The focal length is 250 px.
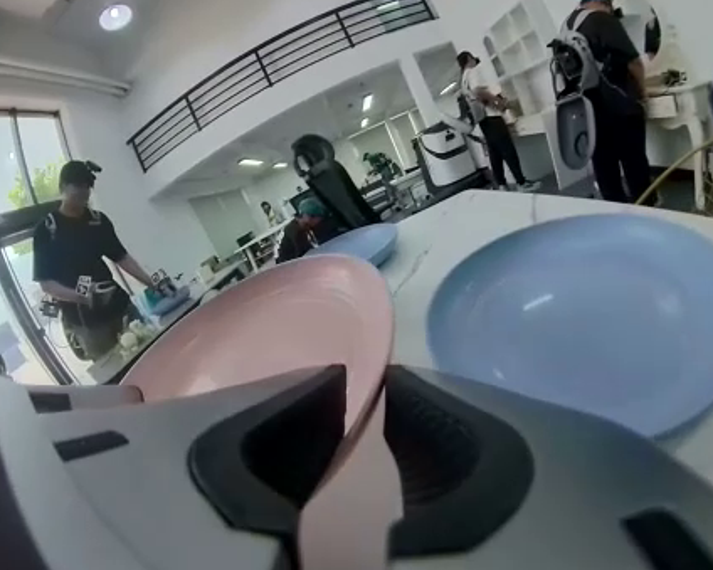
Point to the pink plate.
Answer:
(259, 327)

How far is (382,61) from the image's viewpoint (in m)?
3.040

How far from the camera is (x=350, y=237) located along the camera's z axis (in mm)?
599

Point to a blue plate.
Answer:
(594,315)

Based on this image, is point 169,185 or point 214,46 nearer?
point 214,46

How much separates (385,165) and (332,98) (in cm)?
191.1

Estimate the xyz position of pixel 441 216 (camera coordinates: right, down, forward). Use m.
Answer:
(0.190, -0.151, 0.532)

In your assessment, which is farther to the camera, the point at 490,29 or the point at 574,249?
the point at 490,29

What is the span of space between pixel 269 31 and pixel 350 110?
2.414 metres

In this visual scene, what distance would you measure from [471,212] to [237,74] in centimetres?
491.2

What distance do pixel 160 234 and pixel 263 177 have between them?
3545 millimetres

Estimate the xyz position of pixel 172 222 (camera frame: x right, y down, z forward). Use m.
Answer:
(-3.811, -1.169, 4.499)

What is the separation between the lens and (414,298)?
12.33 inches

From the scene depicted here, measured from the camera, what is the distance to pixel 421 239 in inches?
18.26

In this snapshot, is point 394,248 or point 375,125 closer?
point 394,248

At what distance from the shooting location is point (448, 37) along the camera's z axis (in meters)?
2.792

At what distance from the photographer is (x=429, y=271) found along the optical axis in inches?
13.77

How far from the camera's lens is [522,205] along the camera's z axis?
385mm

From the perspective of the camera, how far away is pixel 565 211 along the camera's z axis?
30.1cm
